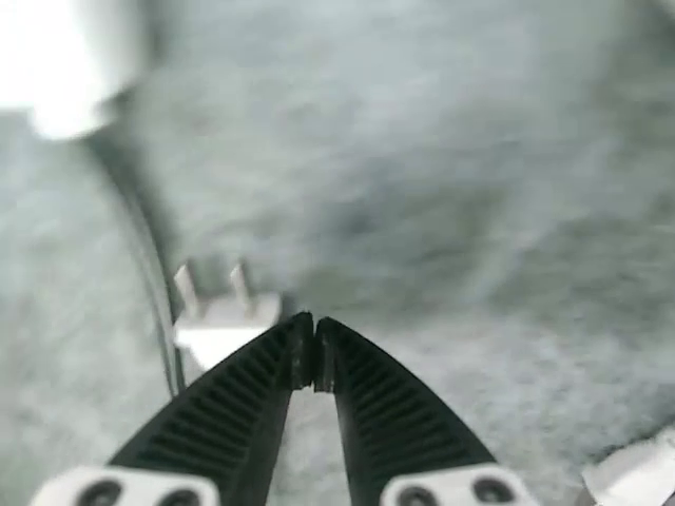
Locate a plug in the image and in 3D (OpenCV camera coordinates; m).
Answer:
(216, 314), at (-0.033, 0.019, 0.136)

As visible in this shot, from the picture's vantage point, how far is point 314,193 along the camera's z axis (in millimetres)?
118

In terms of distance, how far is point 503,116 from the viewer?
0.345 ft

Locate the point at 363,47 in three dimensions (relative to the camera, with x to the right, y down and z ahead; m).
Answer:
(0.006, -0.041, 0.098)

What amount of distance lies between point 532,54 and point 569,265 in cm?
5.5

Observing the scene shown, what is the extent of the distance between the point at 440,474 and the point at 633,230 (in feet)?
0.268

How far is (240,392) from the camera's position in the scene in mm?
96

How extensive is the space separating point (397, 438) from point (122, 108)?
9.2 cm

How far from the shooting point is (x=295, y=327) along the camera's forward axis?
4.64 inches

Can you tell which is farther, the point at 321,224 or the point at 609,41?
the point at 321,224

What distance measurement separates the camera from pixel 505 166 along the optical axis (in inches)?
4.39

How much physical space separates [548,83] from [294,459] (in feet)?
0.470

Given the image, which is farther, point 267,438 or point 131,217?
point 131,217

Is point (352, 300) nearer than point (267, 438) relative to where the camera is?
No

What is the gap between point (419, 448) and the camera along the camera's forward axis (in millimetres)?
85

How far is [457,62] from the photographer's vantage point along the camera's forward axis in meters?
0.099

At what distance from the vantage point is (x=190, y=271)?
5.21 inches

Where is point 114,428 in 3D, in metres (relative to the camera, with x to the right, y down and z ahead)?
(-0.076, 0.063, 0.168)
